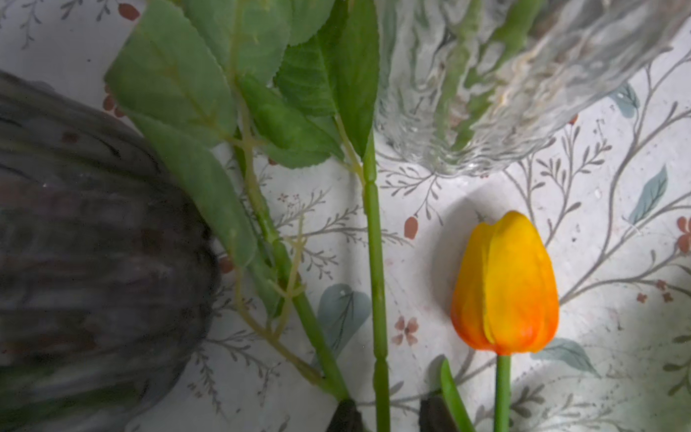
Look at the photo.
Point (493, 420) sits 11.2 centimeters from the camera.
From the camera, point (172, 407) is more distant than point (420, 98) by 3.7 centimeters.
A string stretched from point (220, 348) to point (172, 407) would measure 2.5 centimeters.
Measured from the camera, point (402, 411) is 11.9 centimeters away.
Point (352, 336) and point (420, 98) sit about 8.3 centimeters from each other.
